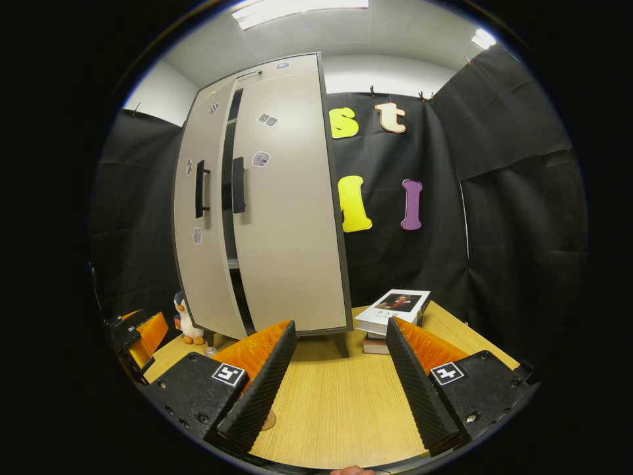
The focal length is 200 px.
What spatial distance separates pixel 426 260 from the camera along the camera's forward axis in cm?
87.4

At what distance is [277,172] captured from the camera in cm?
37.5

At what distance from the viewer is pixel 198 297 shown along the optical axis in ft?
1.29

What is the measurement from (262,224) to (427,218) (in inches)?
31.70

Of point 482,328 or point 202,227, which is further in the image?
point 482,328

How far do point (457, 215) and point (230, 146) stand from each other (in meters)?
1.03

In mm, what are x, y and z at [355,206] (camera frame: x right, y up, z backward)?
(166, 154, -856)

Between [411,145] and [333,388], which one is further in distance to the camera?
[411,145]

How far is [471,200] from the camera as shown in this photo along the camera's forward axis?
0.75 metres

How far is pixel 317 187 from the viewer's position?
0.38 metres

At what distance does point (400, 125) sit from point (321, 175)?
0.83m

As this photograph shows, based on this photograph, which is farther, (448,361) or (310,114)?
(310,114)

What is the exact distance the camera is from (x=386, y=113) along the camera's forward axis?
0.82 metres

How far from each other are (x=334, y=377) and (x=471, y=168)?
1.10m

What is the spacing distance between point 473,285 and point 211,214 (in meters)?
1.17

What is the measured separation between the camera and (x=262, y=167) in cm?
37.4

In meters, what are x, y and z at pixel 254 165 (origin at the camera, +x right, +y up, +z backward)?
(-0.131, 0.172, -0.374)

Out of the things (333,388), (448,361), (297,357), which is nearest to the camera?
(448,361)

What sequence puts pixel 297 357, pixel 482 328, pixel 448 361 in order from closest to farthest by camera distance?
1. pixel 448 361
2. pixel 297 357
3. pixel 482 328

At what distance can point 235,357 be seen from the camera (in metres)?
0.09

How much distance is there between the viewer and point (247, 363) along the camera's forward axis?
0.08m

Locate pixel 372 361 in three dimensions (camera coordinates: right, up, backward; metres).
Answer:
(0.130, -0.345, -0.383)

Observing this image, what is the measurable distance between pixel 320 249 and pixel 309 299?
0.12m
